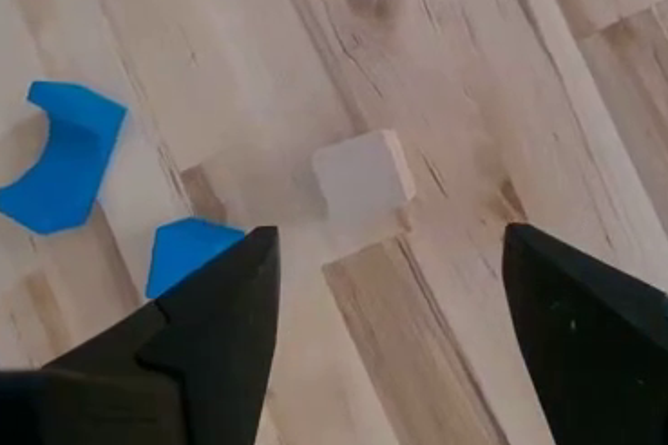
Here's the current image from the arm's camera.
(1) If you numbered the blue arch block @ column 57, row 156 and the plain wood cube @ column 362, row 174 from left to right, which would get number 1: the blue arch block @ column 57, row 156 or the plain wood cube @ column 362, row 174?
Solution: The blue arch block.
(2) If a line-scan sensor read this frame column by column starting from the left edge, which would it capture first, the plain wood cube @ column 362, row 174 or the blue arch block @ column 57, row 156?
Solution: The blue arch block.
